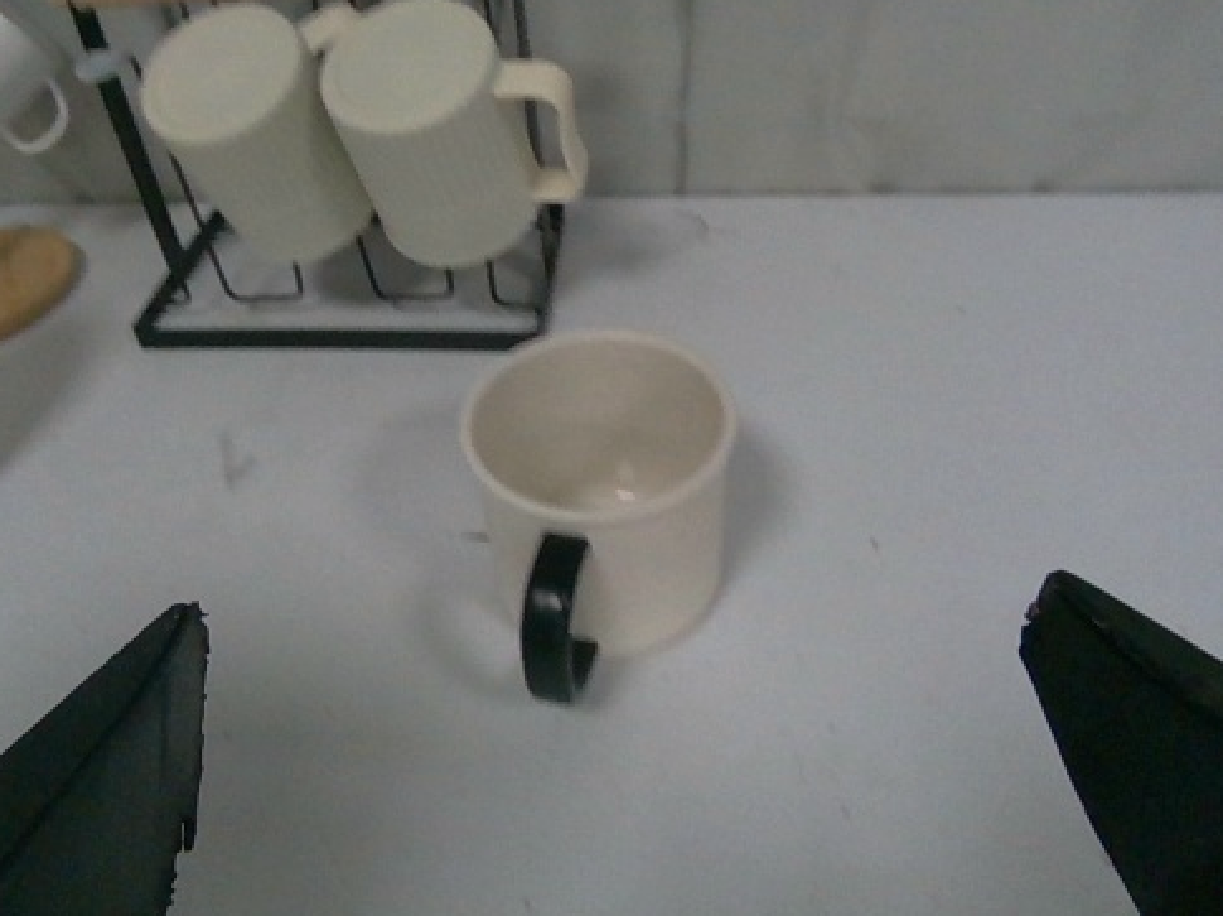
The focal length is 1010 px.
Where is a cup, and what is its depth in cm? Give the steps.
Position in the image: (598, 435)
Endpoints: (573, 333), (657, 644)
Span in the image = sqrt((657 - 573)^2 + (644 - 333)^2) = 322 px
Actual span ≈ 11.9 cm
Depth = focal length * actual span / span in the image = 1010 * 11.9 / 322 = 37.3 cm
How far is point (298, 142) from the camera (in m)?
0.432
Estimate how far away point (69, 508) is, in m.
0.465
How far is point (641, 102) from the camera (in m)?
0.558
